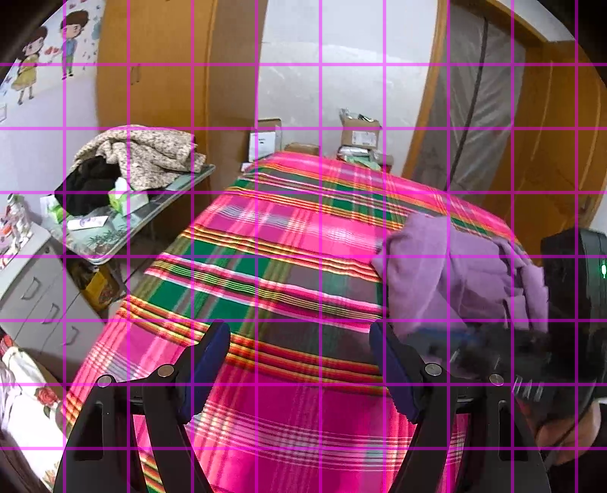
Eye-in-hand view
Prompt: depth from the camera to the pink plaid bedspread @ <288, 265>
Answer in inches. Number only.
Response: 11.3

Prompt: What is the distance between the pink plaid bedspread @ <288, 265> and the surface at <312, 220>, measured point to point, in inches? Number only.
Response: 4.3

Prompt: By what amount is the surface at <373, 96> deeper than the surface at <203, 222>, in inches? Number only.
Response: 27.8

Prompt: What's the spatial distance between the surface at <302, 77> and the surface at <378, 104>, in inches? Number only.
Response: 18.2

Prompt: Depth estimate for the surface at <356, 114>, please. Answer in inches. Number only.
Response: 44.0

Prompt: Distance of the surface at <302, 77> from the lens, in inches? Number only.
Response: 40.8

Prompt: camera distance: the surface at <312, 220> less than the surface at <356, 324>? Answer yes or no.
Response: no

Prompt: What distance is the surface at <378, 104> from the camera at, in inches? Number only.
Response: 41.6

